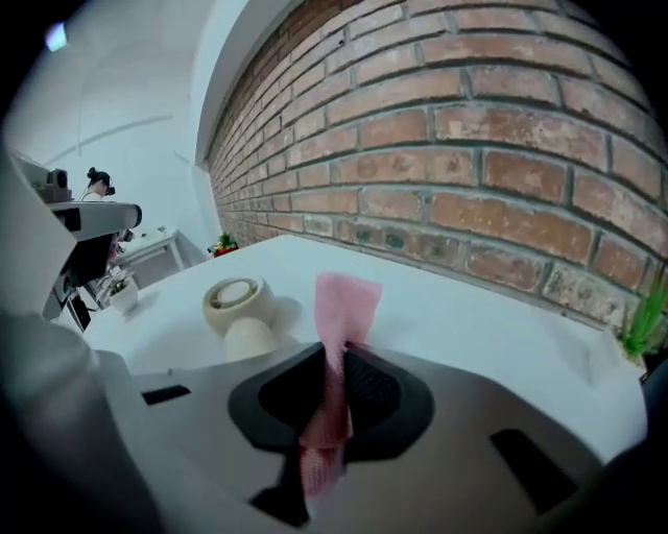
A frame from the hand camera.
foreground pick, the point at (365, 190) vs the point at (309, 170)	The point at (365, 190).
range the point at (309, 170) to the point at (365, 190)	0.158 m.
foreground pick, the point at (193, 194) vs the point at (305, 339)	The point at (305, 339).
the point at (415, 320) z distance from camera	0.148 m.
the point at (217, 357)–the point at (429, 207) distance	0.308 m.
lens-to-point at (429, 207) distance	0.193 m.
